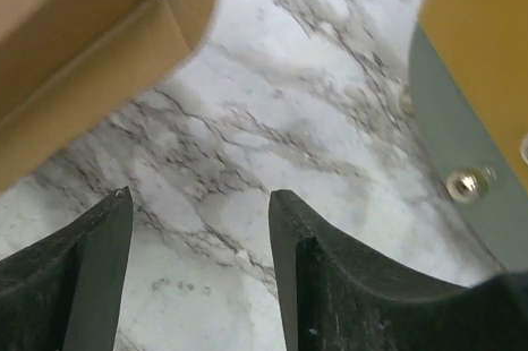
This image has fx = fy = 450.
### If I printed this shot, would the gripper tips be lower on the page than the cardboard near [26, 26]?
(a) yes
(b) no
a

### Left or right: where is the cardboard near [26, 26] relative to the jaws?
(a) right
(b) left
b

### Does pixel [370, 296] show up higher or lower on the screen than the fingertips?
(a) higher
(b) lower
b

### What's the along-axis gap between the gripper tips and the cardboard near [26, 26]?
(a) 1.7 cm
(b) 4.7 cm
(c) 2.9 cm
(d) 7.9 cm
d

